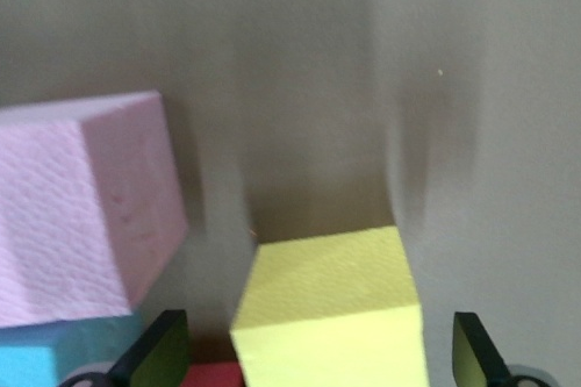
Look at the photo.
Q: In the picture, if the yellow block at column 328, row 325 slid a little to the right, would the sideways gap between the yellow block at column 328, row 325 and the pink block at column 80, row 223 widen?
A: yes
Q: Sweeping the gripper from the image's right edge toward its left edge, which object does it meet first, the yellow block at column 328, row 325 or the pink block at column 80, row 223?
A: the yellow block
Q: If air were blown at the light blue block at column 26, row 360 from the outside inward toward the photo's middle, which way would the light blue block at column 26, row 360 be pushed, left or right?
A: right
Q: Scanning this photo from top to bottom, which of the light blue block at column 26, row 360 or the pink block at column 80, row 223 do you reach last?
A: the light blue block
